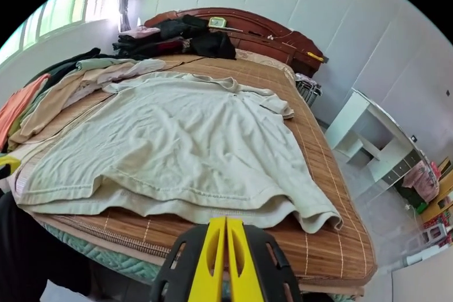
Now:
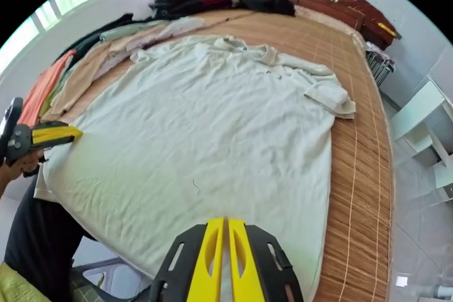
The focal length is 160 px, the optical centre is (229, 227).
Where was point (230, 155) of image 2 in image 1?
[220, 159]
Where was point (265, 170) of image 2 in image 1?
[251, 167]
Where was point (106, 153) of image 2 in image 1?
[94, 160]
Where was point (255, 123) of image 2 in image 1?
[230, 138]
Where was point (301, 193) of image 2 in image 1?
[281, 180]
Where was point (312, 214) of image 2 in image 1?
[294, 192]
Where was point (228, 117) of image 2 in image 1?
[208, 134]
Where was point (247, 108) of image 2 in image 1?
[221, 128]
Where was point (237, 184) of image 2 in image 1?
[233, 176]
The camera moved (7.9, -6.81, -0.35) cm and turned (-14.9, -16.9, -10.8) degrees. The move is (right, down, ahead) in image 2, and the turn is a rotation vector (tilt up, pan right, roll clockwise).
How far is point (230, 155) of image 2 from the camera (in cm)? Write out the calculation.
Match in image 1: (220, 159)
Lens distortion: small
Corrected for the turn = (220, 159) rotated by (14.9, 16.9, 10.8) degrees = (291, 102)
Disparity in x = 291 - 230 = 61 px
Pixels from centre = 291 - 229 = 62 px
Depth = (focal length * move right - pixels from centre * move ahead) / disparity = (160 * 7.9 - 62 * (-0.35)) / 61 = (1264 - (-21.7)) / 61 = 1285.7 / 61 = 21.1 cm
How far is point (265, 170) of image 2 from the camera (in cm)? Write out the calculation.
Match in image 1: (251, 167)
Lens distortion: small
Corrected for the turn = (251, 167) rotated by (14.9, 16.9, 10.8) degrees = (330, 115)
Disparity in x = 330 - 265 = 65 px
Pixels from centre = 330 - 229 = 101 px
Depth = (focal length * move right - pixels from centre * move ahead) / disparity = (160 * 7.9 - 101 * (-0.35)) / 65 = (1264 - (-35.35)) / 65 = 1299.35 / 65 = 20.0 cm
